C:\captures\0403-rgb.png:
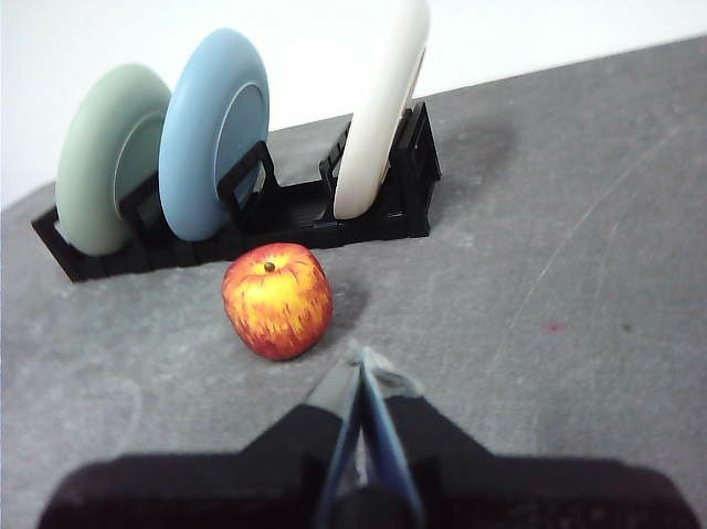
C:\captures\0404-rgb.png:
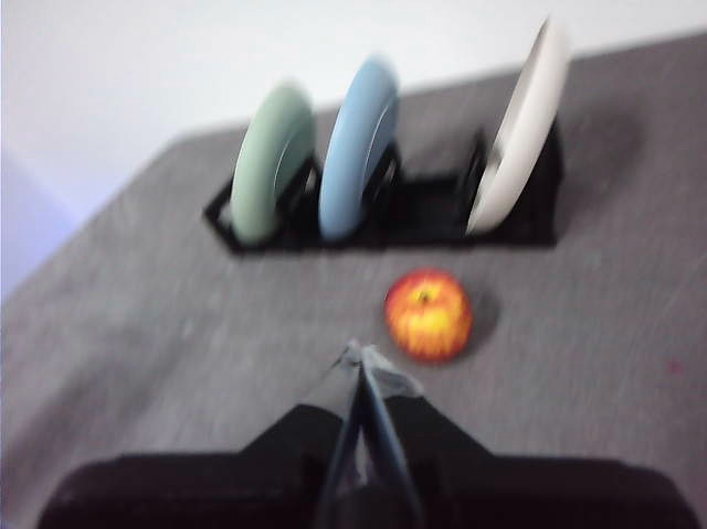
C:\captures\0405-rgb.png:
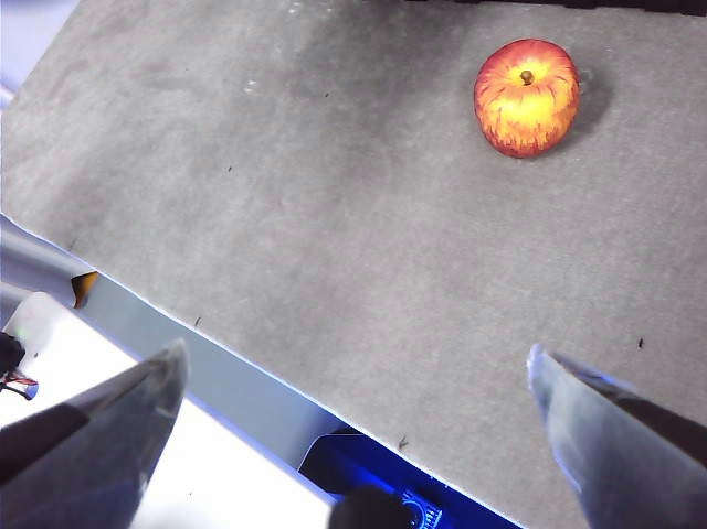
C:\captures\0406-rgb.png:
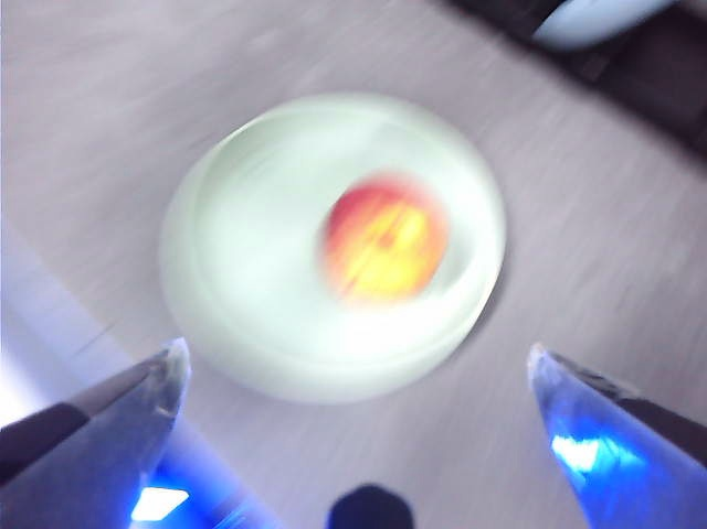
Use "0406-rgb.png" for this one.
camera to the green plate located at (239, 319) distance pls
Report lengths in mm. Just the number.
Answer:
315
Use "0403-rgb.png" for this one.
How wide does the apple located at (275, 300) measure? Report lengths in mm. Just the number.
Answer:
67
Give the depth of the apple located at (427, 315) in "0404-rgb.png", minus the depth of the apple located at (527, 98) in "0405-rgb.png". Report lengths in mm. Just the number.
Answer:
56
